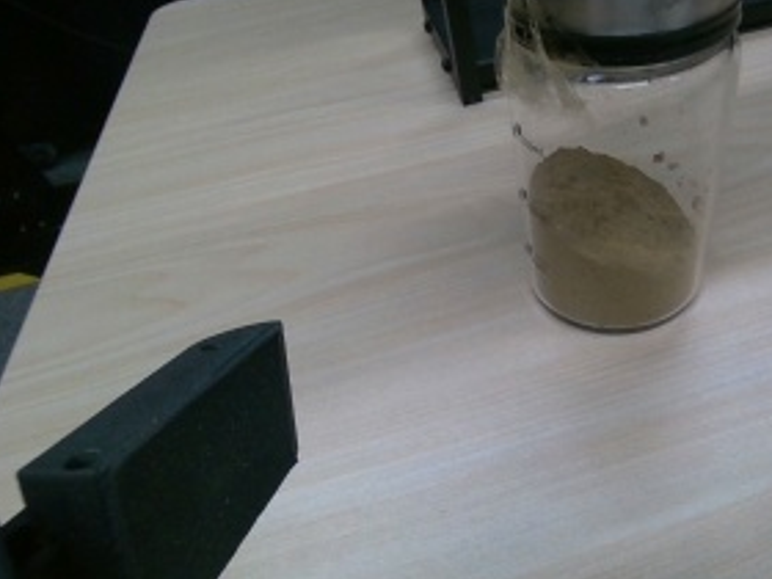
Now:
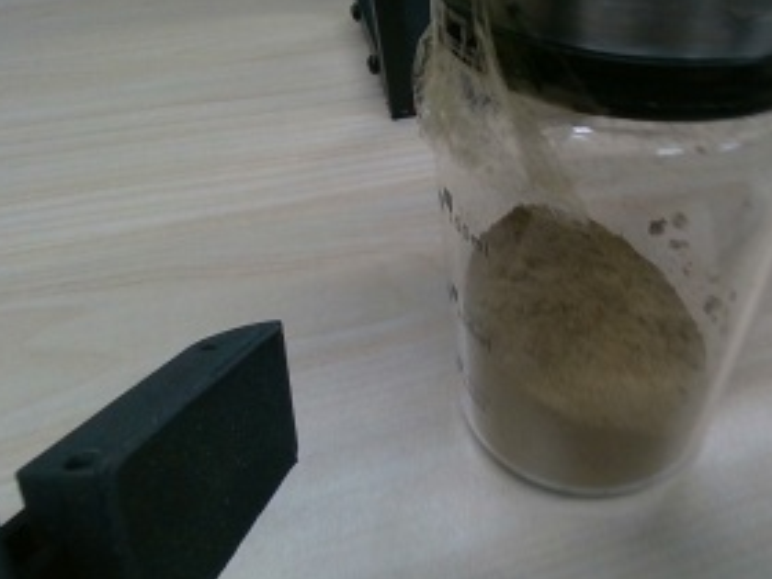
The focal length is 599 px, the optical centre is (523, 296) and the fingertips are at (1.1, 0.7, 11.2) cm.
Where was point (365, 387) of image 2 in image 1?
[463, 279]
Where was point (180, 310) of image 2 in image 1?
[334, 242]
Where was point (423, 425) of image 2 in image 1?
[505, 299]
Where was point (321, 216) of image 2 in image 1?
[417, 178]
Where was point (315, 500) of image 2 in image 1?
[439, 343]
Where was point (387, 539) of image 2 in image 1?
[485, 360]
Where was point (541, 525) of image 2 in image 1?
[588, 349]
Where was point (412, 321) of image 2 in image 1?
[492, 239]
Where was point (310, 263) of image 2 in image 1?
[414, 208]
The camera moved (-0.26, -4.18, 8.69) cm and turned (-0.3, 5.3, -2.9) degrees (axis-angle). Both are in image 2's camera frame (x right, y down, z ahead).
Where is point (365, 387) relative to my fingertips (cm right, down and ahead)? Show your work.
In image 1: (463, 279)
Lens distortion: small
Without the rotation = (463, 279) rotated by (0.3, -5.3, 2.9) degrees = (407, 271)
Parallax in y = 271 - 387 = -116 px
Pixels from centre = 271 - 296 = -25 px
Depth = (focal length * move down - pixels from centre * move ahead) / parallax = (599 * (-4.18) - (-25) * 8.69) / (-116) = (-2503.82 - (-217.25)) / (-116) = -2286.57 / (-116) = 19.7 cm
Right of the camera = (x - centre x) * depth / focal length = (365 - 523) * 19.7 / 599 = -5.2 cm
Down from the camera = (y - centre y) * depth / focal length = (387 - 296) * 19.7 / 599 = 3.0 cm
Offset = (right, down, depth) - fingertips = (-5.2, 3.0, 19.7) - (1.1, 0.7, 11.2) = (-6.3, 2.3, 8.5) cm
Is that point where the fingertips would close? no
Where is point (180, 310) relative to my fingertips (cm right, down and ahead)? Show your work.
In image 1: (334, 242)
Lens distortion: small
Without the rotation = (334, 242) rotated by (0.3, -5.3, 2.9) degrees = (274, 226)
Parallax in x = 274 - 180 = 94 px
Pixels from centre = 274 - 523 = -249 px
Depth = (focal length * move right - pixels from centre * move ahead) / parallax = (599 * (-0.26) - (-249) * 8.69) / 94 = (-155.74 - (-2163.81)) / 94 = 2008.07 / 94 = 21.4 cm
Right of the camera = (x - centre x) * depth / focal length = (180 - 523) * 21.4 / 599 = -12.3 cm
Down from the camera = (y - centre y) * depth / focal length = (310 - 296) * 21.4 / 599 = 0.5 cm
Offset = (right, down, depth) - fingertips = (-12.3, 0.5, 21.4) - (1.1, 0.7, 11.2) = (-13.4, -0.2, 10.2) cm
Is that point where the fingertips would close? no
